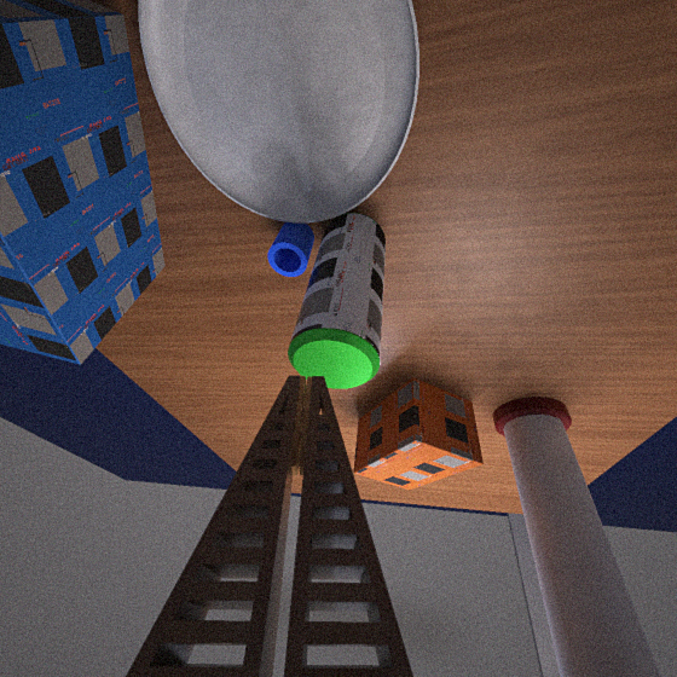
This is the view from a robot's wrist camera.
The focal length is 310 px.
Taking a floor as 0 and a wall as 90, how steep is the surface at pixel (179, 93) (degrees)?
21
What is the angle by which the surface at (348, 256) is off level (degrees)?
90
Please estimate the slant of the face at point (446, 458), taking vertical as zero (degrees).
89
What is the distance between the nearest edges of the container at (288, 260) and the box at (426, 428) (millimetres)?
214
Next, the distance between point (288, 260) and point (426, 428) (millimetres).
243
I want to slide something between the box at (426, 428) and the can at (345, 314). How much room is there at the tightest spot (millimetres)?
178
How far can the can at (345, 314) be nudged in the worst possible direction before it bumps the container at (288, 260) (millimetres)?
7
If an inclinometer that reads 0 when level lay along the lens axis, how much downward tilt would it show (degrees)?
41
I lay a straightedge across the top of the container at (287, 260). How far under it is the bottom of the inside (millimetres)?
31
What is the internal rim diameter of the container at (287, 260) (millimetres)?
22
